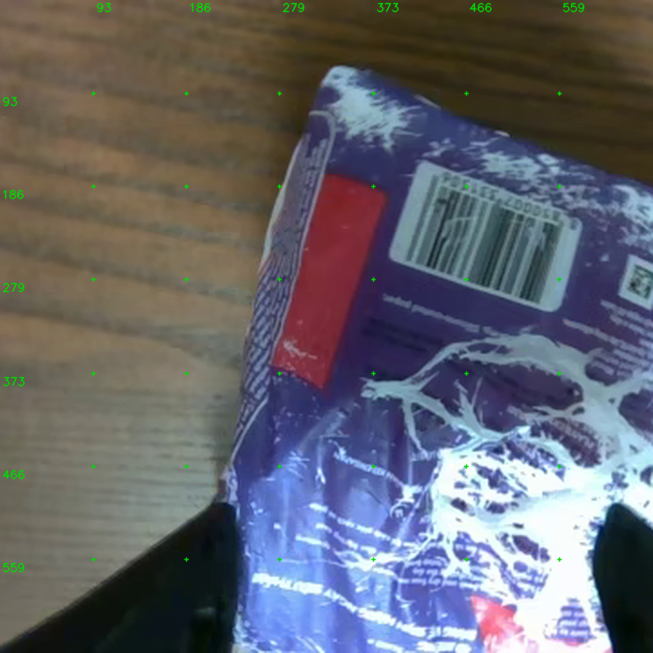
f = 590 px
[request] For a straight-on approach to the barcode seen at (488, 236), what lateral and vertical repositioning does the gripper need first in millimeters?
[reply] 14 to the right, 41 up
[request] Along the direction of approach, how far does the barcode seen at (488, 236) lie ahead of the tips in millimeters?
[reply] 29
